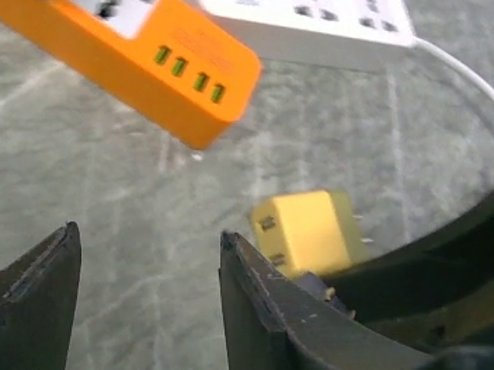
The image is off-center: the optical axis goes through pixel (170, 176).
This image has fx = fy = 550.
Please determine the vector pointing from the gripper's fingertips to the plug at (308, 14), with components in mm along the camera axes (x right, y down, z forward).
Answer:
83, -108, 159
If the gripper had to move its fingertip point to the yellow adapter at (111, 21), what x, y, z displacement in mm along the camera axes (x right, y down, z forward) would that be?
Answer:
-20, -86, 96
